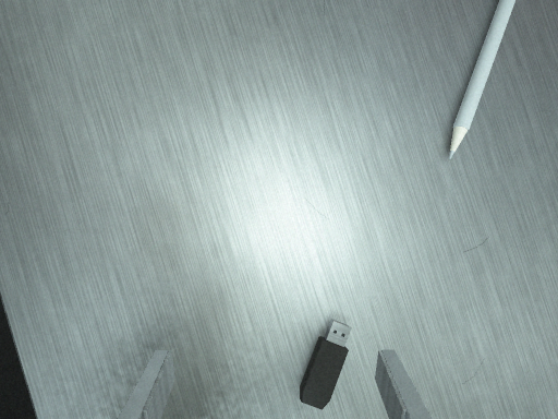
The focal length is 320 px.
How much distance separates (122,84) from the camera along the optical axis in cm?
18.3

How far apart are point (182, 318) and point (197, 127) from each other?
10.9 cm

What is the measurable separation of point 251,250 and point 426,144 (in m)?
0.13

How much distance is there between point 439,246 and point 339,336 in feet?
0.28

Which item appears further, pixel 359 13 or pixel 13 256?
pixel 359 13

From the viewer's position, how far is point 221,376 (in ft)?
0.59

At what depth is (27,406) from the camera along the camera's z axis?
42.1 centimetres

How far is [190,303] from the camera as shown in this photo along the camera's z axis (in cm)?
18.0

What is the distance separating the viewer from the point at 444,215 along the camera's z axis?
0.681 feet

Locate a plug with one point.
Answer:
(325,366)

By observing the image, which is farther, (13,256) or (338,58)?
(338,58)

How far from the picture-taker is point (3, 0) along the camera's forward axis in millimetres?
176

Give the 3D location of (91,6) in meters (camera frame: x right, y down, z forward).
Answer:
(-0.107, -0.116, 0.183)

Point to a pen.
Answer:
(481, 73)

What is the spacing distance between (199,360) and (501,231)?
20.7 centimetres

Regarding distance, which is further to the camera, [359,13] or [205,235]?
[359,13]

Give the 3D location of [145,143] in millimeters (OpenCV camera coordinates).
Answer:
(-76, -37, 182)

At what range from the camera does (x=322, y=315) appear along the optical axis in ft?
0.62

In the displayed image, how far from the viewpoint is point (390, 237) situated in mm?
201
